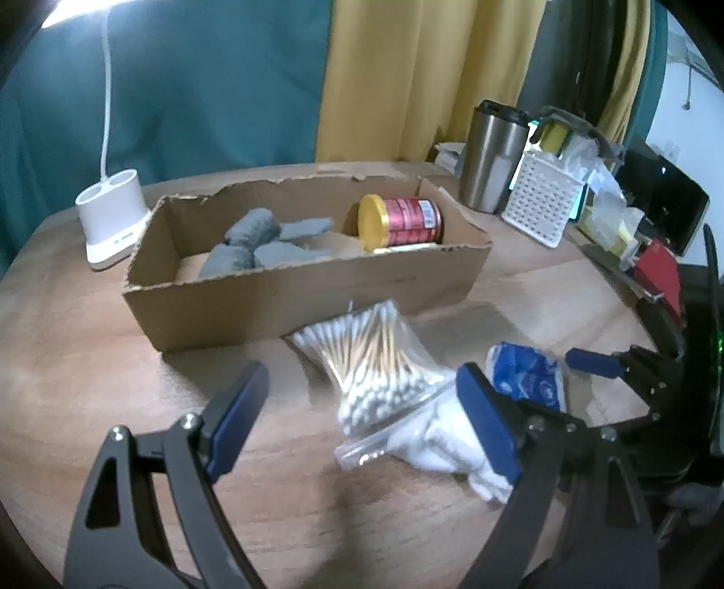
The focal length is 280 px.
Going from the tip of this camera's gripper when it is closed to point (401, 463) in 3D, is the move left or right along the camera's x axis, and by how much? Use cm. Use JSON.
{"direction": "right", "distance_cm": 2.5}

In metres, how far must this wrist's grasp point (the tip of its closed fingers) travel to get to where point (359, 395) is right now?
0.017

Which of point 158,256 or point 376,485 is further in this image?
point 158,256

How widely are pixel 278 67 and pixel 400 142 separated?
0.902 ft

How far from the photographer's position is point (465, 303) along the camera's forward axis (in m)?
0.239

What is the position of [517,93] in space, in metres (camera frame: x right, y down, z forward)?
(0.340, -0.430, 0.405)

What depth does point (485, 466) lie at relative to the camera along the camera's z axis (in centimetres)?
11.5

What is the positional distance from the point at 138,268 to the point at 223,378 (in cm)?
9.4

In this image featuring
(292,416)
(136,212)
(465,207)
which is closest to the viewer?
(292,416)

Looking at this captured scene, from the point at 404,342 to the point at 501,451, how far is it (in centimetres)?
9.3

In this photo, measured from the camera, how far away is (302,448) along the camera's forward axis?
138 mm

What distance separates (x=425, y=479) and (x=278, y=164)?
1.619 ft

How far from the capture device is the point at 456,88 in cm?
45.0

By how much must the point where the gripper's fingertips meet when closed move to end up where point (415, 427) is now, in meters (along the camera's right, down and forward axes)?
(0.029, 0.035, 0.000)

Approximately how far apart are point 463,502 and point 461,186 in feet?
1.330

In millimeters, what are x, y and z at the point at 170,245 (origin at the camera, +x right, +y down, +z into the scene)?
(-170, -43, 205)

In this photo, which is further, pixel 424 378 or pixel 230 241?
pixel 230 241

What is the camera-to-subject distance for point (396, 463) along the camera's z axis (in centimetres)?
13.8

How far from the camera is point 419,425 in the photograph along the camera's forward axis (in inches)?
5.15

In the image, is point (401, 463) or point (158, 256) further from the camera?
point (158, 256)

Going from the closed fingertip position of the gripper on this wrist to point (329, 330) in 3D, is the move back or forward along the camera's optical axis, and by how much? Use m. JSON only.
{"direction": "forward", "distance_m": 0.037}

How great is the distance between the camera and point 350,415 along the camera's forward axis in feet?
0.428

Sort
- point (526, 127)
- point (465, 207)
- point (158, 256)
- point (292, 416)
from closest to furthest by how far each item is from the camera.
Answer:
point (292, 416) < point (158, 256) < point (526, 127) < point (465, 207)

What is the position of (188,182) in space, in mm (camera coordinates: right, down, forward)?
(-285, -185, 371)

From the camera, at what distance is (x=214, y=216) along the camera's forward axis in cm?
21.8

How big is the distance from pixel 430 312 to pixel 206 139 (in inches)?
16.83

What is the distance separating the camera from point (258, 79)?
12.14 inches
